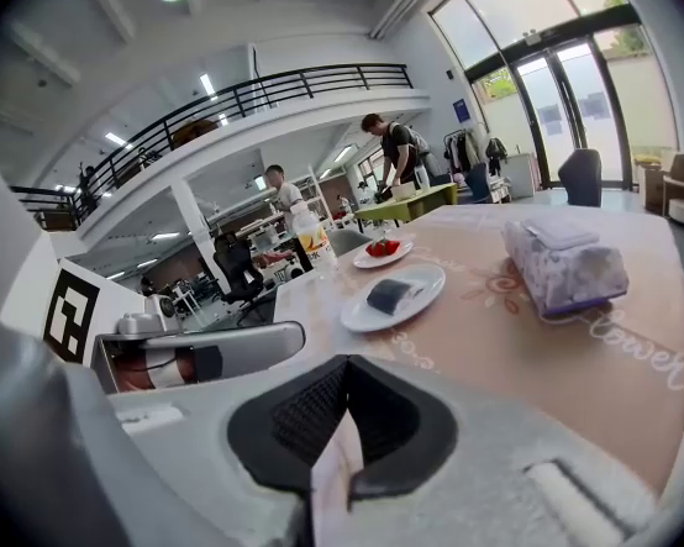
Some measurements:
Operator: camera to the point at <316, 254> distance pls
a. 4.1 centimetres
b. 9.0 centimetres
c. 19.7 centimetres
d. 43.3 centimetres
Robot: d.
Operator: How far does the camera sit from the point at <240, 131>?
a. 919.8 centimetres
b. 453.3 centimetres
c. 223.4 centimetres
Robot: c.
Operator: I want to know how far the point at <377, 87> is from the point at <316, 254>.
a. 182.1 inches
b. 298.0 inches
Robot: a.
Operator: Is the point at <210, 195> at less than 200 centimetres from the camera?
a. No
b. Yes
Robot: a.
